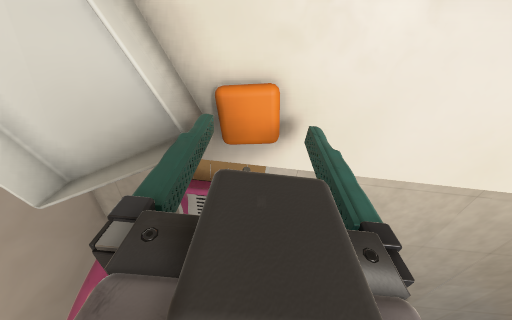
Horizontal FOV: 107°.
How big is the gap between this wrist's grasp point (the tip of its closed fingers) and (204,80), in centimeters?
7.1

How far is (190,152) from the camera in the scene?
0.111 meters

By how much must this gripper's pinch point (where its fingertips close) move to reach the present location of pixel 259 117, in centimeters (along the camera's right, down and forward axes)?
(-0.1, -1.2, 1.1)

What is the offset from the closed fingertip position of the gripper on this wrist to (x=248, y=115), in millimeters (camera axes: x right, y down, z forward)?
(-11, -14, 10)

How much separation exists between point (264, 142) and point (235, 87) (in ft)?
0.194

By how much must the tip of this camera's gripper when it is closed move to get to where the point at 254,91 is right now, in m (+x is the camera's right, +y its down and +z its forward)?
(-0.005, -0.032, -0.002)

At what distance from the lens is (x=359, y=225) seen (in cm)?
8.2

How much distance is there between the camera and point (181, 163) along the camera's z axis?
10.2 cm

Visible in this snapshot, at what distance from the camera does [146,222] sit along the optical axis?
0.060m

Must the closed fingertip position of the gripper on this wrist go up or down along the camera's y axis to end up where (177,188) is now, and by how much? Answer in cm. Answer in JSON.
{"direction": "down", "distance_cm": 4.1}

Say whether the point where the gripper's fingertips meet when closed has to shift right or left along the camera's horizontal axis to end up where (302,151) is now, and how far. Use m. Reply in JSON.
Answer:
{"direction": "right", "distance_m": 0.049}

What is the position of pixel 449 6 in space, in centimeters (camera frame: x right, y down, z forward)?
(14.3, -11.3, 14.0)

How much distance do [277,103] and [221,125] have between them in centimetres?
5.8

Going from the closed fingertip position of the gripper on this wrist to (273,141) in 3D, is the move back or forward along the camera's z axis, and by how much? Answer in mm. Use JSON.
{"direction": "forward", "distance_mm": 27}

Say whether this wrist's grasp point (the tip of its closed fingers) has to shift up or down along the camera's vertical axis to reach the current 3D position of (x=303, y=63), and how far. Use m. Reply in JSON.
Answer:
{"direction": "up", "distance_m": 0.057}

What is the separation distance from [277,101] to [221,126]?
0.193ft

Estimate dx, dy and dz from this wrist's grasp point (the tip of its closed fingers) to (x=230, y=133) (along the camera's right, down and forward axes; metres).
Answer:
(-0.029, 0.001, 0.021)

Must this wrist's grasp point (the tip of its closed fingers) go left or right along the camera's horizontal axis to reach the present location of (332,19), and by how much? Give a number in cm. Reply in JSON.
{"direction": "right", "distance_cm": 5.5}

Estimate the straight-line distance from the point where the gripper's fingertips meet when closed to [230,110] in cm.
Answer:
3.4

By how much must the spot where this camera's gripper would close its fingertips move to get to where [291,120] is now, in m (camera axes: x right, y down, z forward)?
(0.033, -0.014, 0.030)
